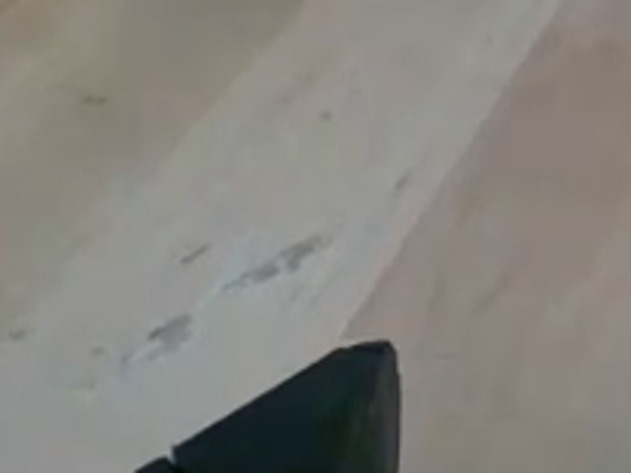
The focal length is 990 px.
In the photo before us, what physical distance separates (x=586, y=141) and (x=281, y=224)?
0.159 feet

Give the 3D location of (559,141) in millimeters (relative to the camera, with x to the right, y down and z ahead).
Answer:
(38, -15, 151)

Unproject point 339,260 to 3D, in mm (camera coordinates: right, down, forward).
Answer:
(4, 4, 147)

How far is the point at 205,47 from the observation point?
0.186 m

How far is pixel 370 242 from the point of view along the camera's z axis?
14.8 cm

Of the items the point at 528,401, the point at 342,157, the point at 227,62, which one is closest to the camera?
the point at 528,401

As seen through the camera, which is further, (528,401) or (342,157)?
(342,157)

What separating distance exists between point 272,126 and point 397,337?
4.8cm

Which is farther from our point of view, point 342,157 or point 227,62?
point 227,62

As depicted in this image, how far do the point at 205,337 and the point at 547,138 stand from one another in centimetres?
5.9

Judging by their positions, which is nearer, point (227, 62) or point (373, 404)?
point (373, 404)

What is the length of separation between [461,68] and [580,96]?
22mm

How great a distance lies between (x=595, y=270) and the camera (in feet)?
0.442

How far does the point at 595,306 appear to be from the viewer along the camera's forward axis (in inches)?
5.15

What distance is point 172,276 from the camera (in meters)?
0.154

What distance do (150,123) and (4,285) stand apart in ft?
0.115

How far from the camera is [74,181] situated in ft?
0.563

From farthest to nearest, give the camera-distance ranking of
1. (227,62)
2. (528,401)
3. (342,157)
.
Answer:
(227,62) > (342,157) > (528,401)

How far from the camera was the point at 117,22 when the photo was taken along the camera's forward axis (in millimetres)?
196

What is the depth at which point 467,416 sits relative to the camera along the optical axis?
126mm

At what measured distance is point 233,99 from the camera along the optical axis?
175mm

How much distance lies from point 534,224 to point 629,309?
2.0cm

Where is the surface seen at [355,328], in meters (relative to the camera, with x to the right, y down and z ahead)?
(0.006, 0.013, 0.139)
